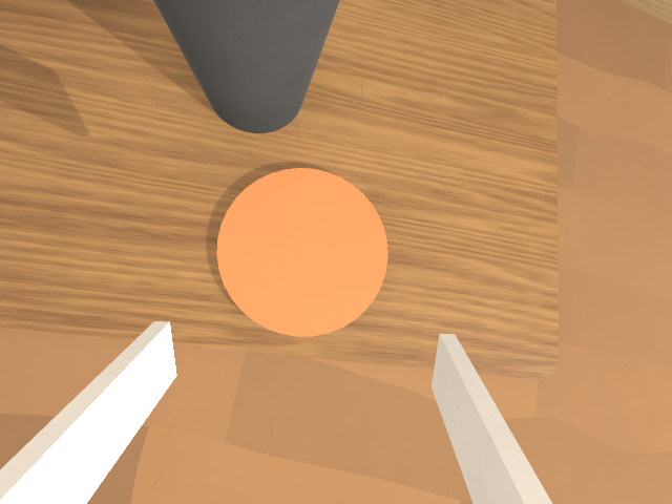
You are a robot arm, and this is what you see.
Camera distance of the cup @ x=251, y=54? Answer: about 13.4 cm
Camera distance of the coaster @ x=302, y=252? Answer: about 20.3 cm
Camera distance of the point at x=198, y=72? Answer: about 16.2 cm
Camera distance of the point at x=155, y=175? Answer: about 19.9 cm
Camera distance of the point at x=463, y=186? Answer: about 23.4 cm
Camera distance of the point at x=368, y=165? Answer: about 22.4 cm
